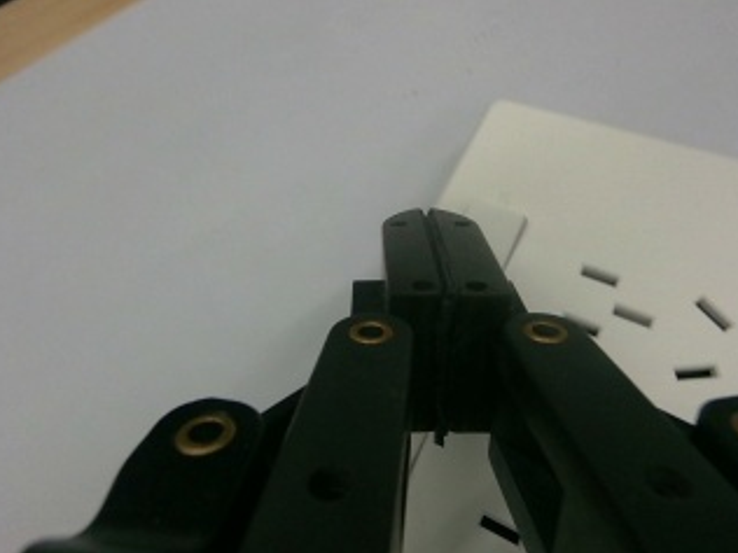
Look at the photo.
**Between the strip @ x=692, y=232 and the spot at x=82, y=204, which is further from where the shot was taken?**
The spot at x=82, y=204

**Tell me if the small pale rocker switch @ x=503, y=220 is nearer to the camera than 57 millimetres.**
No

**Which is the far one, the spot at x=599, y=393 or the spot at x=718, y=199?**
The spot at x=718, y=199

**In three-dimensional space, how far apart are the small pale rocker switch @ x=503, y=220 and the strip @ x=692, y=232? A rough figure will do. Say it as you would aloud.**
Forty-three millimetres

**Which one's further back, the spot at x=122, y=239 or the spot at x=627, y=159?**
The spot at x=122, y=239

